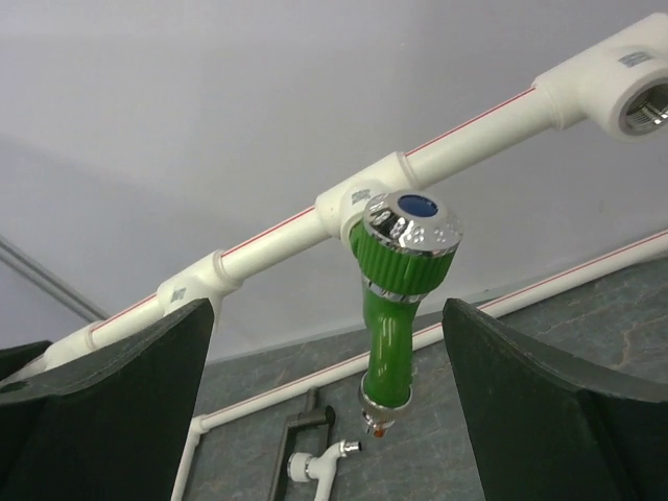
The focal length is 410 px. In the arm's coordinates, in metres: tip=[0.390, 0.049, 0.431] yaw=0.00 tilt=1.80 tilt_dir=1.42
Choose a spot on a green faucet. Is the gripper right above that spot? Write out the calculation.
Green faucet: pixel (391, 303)
Where the gripper would land: (375, 365)
Offset right in the image ≈ 0.019 m
Offset up in the image ≈ 0.010 m
Image right, in the arm's axes = (cos(yaw), sin(yaw)) = (cos(0.00), sin(0.00)) = (1.000, 0.000)
Image up, in the arm's axes = (-sin(yaw), cos(yaw)) = (0.000, 1.000)
Move = offset right × image right + offset up × image up = 0.019 × (1.000, 0.000) + 0.010 × (0.000, 1.000) = (0.019, 0.010) m
Target = tip + move = (0.390, 0.049) + (0.019, 0.010) = (0.409, 0.059) m
Length of the move = √(0.019² + 0.010²) = 0.021 m
Lined up (within 0.02 m)? 0.021 ≥ 0.02, so no
